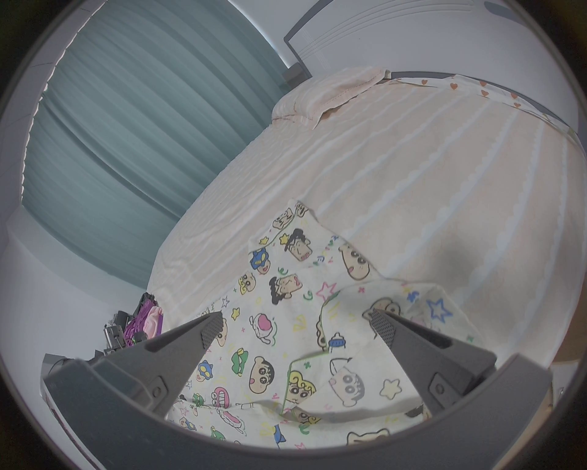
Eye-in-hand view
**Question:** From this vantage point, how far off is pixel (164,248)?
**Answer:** Pixel (164,248) sits about 42.4 inches away.

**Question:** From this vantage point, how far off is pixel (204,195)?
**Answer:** Pixel (204,195) sits about 39.6 inches away.

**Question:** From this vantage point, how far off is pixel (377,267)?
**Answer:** Pixel (377,267) sits about 7.0 inches away.

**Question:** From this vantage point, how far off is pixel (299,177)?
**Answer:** Pixel (299,177) sits about 14.5 inches away.

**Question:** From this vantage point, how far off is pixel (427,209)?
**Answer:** Pixel (427,209) sits about 6.5 inches away.

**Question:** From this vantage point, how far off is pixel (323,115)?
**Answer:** Pixel (323,115) sits about 19.6 inches away.

